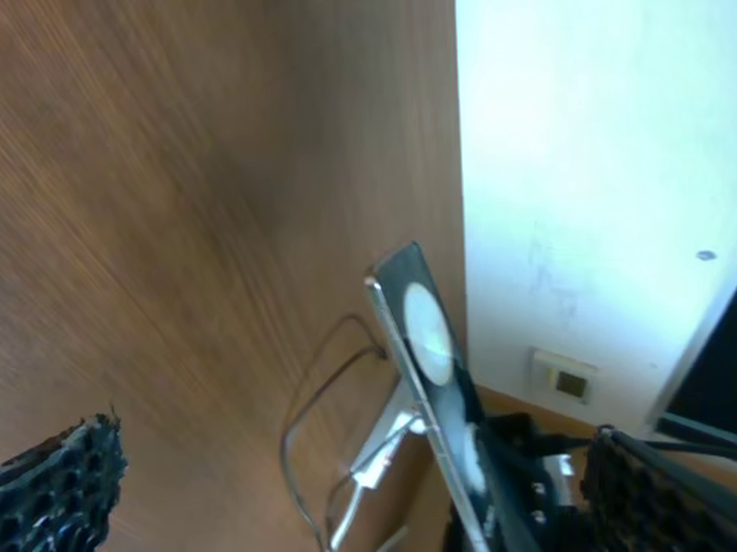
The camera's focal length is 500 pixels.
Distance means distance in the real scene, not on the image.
**Question:** need distance point 232,315 to point 244,301
**Answer:** 1.5cm.

**Question:** Between point 166,411 and point 269,482, what's the distance?
A) 19.2cm B) 13.1cm C) 28.2cm D) 8.9cm
**Answer:** A

**Question:** Please estimate how far point 201,396 lies from point 295,307.
A) 22.2cm B) 42.7cm C) 11.5cm
**Answer:** C

